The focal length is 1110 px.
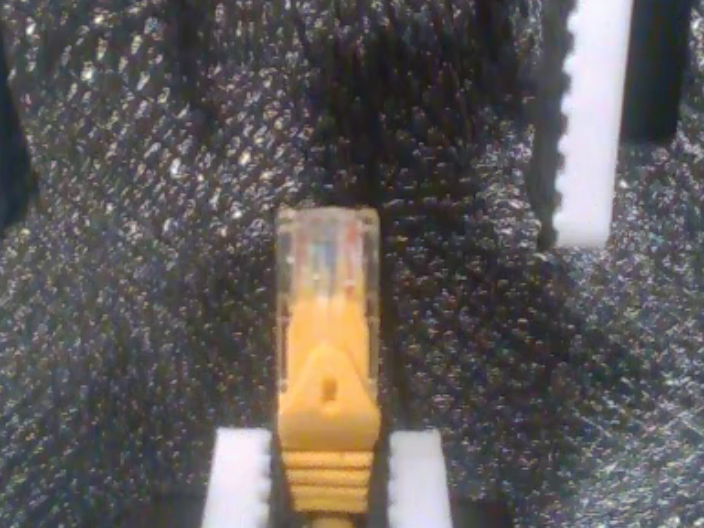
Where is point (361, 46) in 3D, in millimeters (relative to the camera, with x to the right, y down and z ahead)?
(3, -76, 386)

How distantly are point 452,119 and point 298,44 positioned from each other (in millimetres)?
60

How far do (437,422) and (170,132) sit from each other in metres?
0.137

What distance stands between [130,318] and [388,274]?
0.302 feet

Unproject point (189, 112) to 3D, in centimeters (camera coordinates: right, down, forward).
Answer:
(-5.7, -5.3, 39.0)

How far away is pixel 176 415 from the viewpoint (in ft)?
1.276

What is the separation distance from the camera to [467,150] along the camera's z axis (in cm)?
38.3

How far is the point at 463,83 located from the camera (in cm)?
38.4

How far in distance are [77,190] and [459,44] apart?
0.144m

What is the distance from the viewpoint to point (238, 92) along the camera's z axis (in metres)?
0.388

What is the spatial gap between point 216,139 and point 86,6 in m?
0.067

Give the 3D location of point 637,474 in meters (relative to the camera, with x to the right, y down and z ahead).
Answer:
(0.094, 0.069, 0.375)

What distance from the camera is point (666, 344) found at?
0.376 metres

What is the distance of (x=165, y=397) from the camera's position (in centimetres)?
39.0

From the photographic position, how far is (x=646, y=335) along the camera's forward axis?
0.377 metres

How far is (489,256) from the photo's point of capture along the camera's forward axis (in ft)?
1.251

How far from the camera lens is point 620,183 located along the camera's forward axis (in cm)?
38.0
